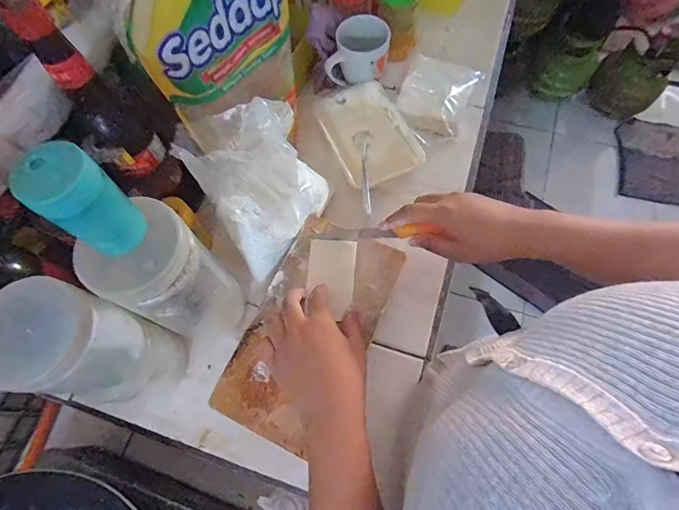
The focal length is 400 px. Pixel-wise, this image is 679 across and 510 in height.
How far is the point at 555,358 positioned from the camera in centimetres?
23.4

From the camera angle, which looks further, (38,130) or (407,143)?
(407,143)

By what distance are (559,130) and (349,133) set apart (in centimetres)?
143.6

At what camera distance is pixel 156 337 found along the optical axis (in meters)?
0.45

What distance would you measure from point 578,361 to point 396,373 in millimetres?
292

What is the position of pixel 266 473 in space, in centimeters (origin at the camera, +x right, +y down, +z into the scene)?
(-8.2, 24.6, 45.5)

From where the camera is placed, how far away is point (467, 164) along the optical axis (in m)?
0.60

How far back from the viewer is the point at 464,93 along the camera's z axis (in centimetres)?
60.4

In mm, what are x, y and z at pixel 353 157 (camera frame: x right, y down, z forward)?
(20, -145, 606)

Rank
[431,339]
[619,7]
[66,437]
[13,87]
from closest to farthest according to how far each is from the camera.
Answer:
[13,87], [431,339], [66,437], [619,7]

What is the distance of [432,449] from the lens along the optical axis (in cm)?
24.8

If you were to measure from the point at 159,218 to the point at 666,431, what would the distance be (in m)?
0.35

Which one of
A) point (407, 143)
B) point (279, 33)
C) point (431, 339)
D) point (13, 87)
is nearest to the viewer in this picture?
point (13, 87)

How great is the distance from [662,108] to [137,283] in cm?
236.7

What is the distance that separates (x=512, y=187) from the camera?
1595mm

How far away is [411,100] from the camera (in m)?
0.59

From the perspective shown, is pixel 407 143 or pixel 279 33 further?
pixel 407 143

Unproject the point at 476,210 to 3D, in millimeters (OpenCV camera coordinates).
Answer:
(140, -45, 410)

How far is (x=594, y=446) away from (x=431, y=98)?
49.7 cm

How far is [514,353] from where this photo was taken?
26.2cm

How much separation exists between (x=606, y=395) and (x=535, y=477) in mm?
54

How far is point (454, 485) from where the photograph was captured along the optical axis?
0.21 meters

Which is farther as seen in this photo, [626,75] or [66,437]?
[626,75]
